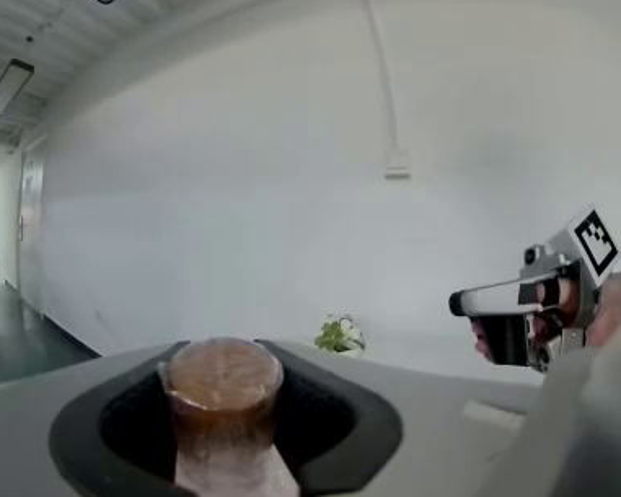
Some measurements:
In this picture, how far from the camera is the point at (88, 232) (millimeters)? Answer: It's about 1345 millimeters away.
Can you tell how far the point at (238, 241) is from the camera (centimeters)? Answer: That's 106.3 centimeters.
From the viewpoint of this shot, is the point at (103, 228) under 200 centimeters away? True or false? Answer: true
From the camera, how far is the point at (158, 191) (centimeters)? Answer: The depth is 116.2 centimeters.
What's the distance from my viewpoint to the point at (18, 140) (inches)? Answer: Depth: 71.7 inches.
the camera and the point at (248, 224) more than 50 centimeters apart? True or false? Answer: true
